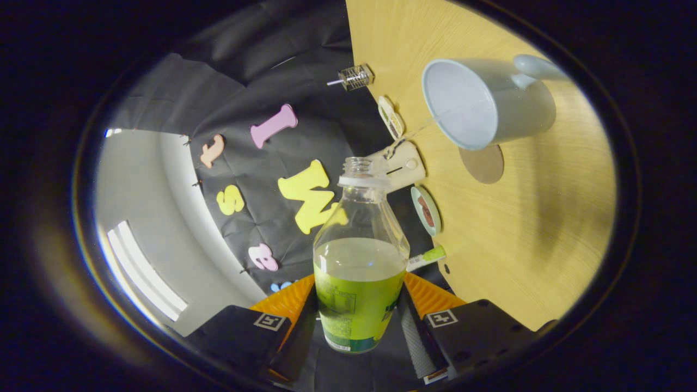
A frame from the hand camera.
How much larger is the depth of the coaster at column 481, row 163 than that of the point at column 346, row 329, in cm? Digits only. 13.7
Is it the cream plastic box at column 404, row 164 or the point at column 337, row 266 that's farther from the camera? cream plastic box at column 404, row 164
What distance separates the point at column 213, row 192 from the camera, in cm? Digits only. 91.3
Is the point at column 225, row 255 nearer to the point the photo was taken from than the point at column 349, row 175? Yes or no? No
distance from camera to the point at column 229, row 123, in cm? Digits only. 74.7
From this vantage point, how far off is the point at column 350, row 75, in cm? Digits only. 44.5
